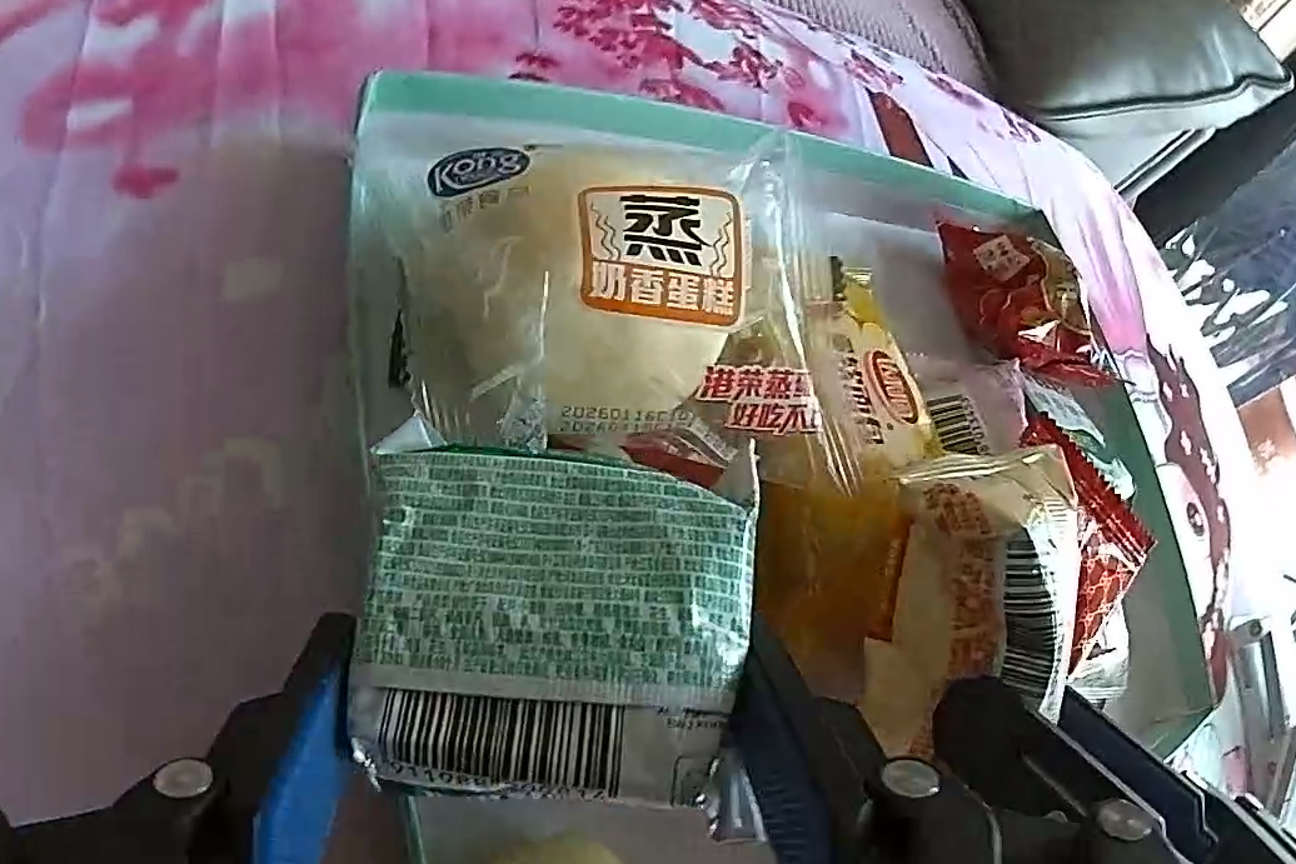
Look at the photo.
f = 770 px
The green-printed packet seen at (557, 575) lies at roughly 10 centimeters from the camera.
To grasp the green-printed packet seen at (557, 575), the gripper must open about 5 centimeters.
